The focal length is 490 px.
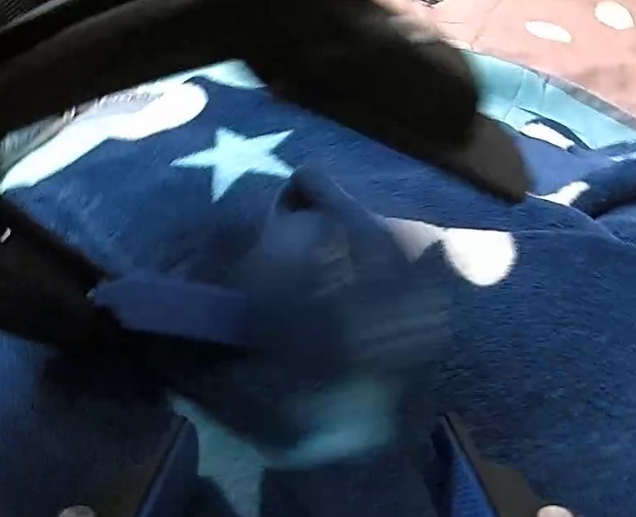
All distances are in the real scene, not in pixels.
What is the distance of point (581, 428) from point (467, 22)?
2.139 ft

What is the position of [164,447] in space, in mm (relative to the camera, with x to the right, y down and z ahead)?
(-32, 39, 94)

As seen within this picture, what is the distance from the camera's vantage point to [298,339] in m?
0.144

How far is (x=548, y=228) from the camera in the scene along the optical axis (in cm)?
16.5

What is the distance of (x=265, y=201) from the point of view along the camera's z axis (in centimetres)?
19.3

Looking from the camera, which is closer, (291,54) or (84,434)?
(291,54)

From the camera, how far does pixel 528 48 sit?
22.59 inches

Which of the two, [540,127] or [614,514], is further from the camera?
[540,127]

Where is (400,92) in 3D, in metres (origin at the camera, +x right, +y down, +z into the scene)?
(0.011, -0.023, 0.064)

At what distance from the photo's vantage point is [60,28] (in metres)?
0.054

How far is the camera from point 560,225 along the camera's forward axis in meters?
0.166

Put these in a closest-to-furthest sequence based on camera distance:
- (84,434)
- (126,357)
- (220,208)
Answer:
(84,434)
(126,357)
(220,208)

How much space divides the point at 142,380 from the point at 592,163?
0.720 ft

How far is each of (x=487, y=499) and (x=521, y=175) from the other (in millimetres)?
60

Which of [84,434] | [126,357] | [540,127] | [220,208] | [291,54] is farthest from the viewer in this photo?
[540,127]

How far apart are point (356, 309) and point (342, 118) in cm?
8.8

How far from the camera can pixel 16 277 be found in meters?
0.102

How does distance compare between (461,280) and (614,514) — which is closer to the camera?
(614,514)

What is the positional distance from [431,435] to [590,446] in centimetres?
4.6

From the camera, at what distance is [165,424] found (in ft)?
0.413

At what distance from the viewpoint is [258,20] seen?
5.4 centimetres

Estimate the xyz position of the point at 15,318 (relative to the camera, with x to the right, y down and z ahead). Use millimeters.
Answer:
(-79, 14, 110)
